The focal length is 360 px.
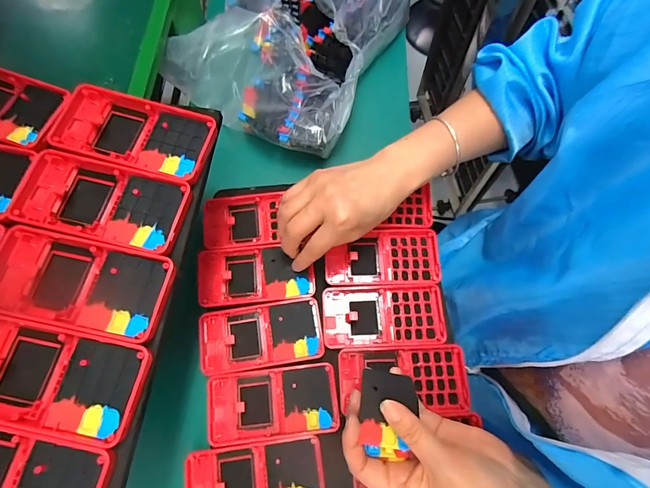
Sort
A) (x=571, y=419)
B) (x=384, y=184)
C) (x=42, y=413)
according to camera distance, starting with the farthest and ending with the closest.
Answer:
(x=384, y=184)
(x=571, y=419)
(x=42, y=413)

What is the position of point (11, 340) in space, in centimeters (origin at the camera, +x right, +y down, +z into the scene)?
(-21.6, 6.7, 24.5)

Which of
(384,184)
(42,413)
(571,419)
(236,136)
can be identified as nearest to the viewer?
(42,413)

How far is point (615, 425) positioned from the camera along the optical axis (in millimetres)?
225

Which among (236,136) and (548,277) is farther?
(236,136)

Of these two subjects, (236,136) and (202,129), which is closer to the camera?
(202,129)

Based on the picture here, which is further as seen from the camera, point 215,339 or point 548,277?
point 215,339

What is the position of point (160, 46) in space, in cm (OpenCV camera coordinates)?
(-18.7, -22.5, 41.0)

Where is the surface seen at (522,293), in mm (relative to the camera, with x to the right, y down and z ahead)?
(163, 41, 298)

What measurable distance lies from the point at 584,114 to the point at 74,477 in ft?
1.337

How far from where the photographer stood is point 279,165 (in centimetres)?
47.2

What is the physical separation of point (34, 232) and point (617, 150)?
0.420 m

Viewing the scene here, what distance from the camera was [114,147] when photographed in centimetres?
30.6

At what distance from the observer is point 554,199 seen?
1.002 feet

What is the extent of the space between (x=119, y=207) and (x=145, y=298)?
0.077m

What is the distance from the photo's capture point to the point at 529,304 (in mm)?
286

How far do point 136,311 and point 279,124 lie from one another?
0.872 feet

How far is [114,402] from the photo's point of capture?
0.230 meters

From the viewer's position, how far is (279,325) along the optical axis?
47.8cm

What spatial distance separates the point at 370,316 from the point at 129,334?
22.8 cm

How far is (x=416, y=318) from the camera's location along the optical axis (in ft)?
1.234

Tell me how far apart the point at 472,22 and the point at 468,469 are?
36.91 inches

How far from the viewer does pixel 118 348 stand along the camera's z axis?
23.7 centimetres
